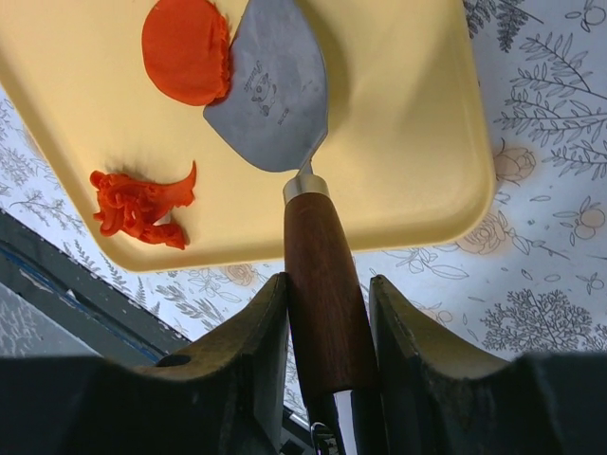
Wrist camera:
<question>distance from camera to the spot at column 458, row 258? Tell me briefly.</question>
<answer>About 8.6 inches from the camera.</answer>
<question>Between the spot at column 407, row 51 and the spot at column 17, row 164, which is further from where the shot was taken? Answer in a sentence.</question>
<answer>My answer is the spot at column 17, row 164.</answer>
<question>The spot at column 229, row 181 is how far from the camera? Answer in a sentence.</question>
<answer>It's 10.4 inches away.</answer>
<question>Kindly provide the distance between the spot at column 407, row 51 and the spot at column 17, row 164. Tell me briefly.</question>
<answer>Somewhere around 13.7 inches.</answer>
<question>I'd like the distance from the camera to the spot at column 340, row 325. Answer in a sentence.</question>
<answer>That's 4.6 inches.</answer>
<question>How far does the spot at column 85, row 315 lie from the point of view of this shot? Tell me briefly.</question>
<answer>Somewhere near 17.2 inches.</answer>
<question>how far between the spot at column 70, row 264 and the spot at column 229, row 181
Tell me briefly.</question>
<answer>Roughly 9.4 inches.</answer>
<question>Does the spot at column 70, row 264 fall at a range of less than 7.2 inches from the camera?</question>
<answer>No</answer>
